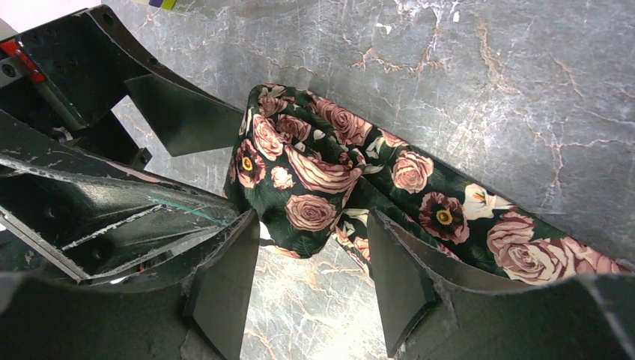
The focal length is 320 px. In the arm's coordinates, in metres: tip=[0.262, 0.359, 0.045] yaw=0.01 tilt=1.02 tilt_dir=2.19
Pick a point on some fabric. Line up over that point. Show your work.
Fabric: at (320, 168)
Where the gripper would land: (312, 217)
Error right in the image ~ 0.011 m
Error up in the image ~ 0.023 m
Image right, in the arm's axes = (cos(yaw), sin(yaw)) = (cos(0.01), sin(0.01)) = (1.000, 0.010)
Image up, in the arm's axes = (-sin(yaw), cos(yaw)) = (-0.010, 1.000)
Move = error right * image right + error up * image up = 0.011 * (1.000, 0.010) + 0.023 * (-0.010, 1.000) = (0.011, 0.023) m
Goal = tip + move = (0.262, 0.359) + (0.011, 0.023) = (0.273, 0.382) m
Distance to move = sqrt(0.011**2 + 0.023**2) = 0.025 m
Lined up before the move (within 0.02 m)? 0.025 >= 0.02, so no
